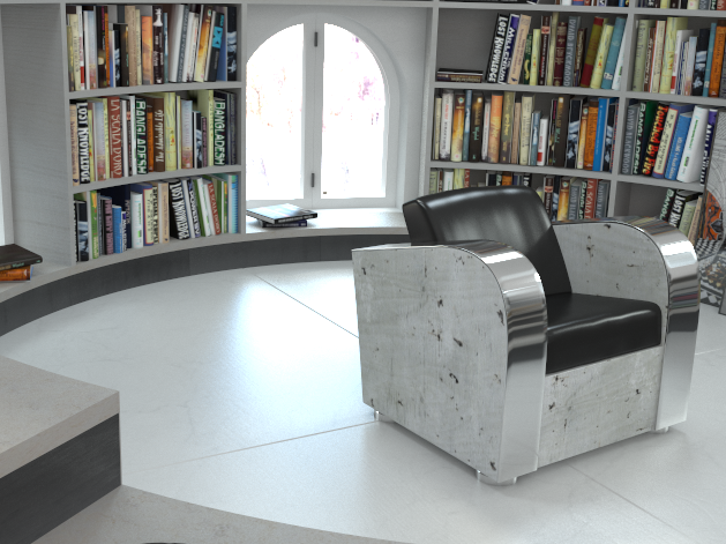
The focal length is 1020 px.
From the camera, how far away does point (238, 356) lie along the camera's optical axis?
12.6 ft

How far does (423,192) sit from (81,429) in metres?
3.68

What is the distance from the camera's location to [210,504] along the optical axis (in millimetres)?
2750

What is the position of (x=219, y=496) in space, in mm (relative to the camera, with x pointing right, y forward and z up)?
(-392, 2794, -613)

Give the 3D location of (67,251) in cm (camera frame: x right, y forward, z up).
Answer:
(-125, 427, 9)

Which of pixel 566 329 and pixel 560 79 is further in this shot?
pixel 560 79

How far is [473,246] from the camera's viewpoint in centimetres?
288

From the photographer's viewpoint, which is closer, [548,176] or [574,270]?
[574,270]

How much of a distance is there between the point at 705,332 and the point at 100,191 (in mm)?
2710

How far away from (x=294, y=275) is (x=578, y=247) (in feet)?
5.98

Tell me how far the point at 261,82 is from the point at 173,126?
2708 cm

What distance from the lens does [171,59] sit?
4.57 metres

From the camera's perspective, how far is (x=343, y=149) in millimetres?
32511

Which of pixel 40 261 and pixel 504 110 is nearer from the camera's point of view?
pixel 40 261

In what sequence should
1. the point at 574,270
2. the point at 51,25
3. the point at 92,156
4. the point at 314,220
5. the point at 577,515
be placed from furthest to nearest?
the point at 314,220
the point at 92,156
the point at 51,25
the point at 574,270
the point at 577,515

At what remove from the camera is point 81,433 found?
1634 mm

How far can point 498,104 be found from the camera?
502 cm

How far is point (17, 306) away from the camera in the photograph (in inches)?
158

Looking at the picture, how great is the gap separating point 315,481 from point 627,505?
2.83 ft

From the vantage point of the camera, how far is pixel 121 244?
451cm

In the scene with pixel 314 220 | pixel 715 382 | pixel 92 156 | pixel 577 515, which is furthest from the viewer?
pixel 314 220

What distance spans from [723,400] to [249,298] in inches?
78.7

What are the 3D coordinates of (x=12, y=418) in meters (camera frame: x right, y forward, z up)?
(-0.55, 1.59, -0.23)
